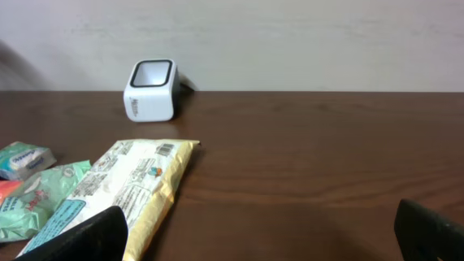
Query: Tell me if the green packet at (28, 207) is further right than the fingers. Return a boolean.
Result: False
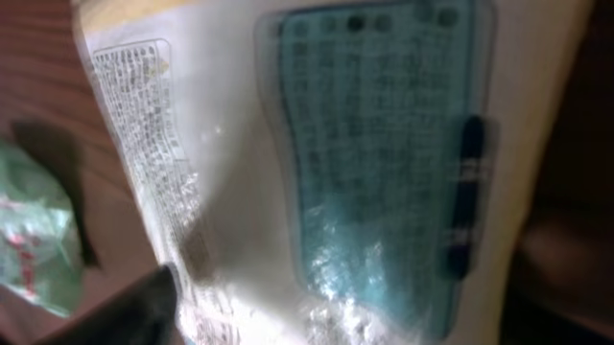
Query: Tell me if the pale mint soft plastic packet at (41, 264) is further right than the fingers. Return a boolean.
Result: False
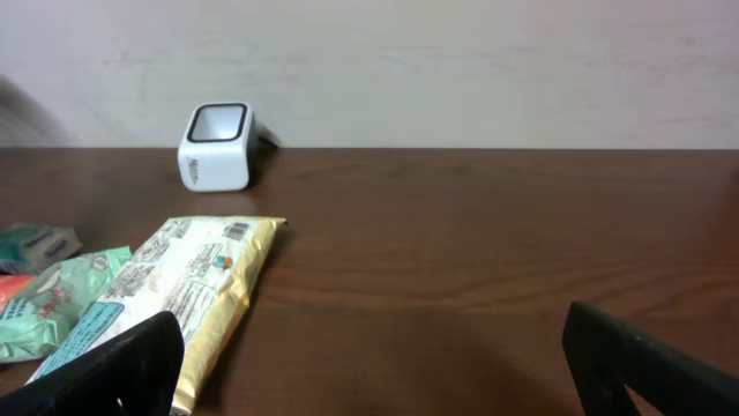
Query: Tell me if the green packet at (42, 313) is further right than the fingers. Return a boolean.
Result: False
